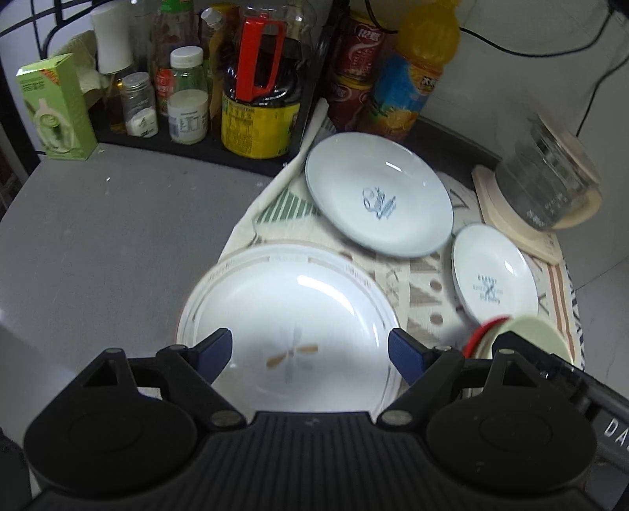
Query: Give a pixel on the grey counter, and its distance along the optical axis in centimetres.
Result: (118, 220), 28 centimetres
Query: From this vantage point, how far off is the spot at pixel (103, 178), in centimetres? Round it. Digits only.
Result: 30
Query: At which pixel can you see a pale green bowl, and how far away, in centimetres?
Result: (539, 330), 22 centimetres
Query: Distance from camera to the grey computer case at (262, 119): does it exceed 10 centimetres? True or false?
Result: Not found.
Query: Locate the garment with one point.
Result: No garment visible.
